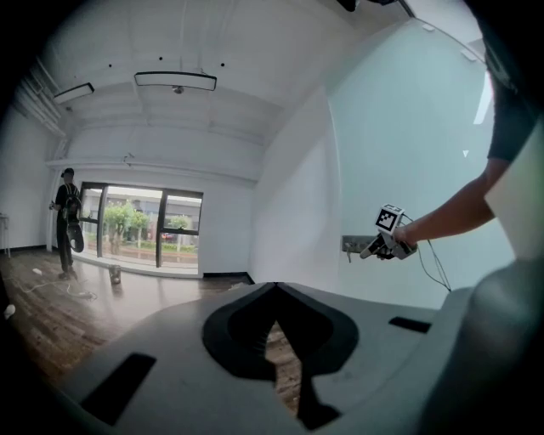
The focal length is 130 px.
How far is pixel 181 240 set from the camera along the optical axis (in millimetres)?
2416

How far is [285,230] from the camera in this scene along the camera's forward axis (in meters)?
1.389

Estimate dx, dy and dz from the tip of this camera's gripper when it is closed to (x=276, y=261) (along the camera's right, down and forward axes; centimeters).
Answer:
(3.0, 46.8, 139.4)

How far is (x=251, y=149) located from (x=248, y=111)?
824 mm

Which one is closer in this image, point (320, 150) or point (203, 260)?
point (320, 150)

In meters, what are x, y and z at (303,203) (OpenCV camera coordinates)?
(0.272, -0.133, 1.127)

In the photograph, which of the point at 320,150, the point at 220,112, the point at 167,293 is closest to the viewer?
the point at 320,150

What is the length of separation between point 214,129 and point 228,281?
3.244m

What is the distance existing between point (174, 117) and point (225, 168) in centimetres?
170.2

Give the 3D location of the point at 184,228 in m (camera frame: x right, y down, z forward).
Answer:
(-1.935, 0.233, 2.447)

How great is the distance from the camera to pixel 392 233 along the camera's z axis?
0.213 metres

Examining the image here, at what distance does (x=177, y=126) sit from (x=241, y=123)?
56.73 inches

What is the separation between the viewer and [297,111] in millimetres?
1349

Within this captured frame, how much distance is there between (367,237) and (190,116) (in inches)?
136.83

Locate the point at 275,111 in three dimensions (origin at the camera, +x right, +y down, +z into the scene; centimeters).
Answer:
(4.4, -203.6, 203.3)

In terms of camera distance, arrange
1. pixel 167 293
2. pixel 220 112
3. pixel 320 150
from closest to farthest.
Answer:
1. pixel 320 150
2. pixel 167 293
3. pixel 220 112

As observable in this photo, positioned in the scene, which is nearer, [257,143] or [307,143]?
[307,143]

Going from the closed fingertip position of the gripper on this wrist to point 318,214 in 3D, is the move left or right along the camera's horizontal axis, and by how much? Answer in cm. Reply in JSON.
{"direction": "right", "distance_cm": 32.5}

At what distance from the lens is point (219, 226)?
253.4 cm

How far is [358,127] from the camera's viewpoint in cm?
55.9

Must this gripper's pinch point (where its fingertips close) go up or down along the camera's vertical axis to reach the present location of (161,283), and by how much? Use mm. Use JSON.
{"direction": "down", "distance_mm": 1081}

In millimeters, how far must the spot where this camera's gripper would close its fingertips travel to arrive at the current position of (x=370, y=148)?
746

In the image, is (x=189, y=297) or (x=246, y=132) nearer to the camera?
(x=189, y=297)

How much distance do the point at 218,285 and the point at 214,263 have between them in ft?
1.671

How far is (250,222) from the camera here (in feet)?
9.136

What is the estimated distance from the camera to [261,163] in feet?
8.251

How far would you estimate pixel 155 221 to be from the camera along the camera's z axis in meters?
2.193
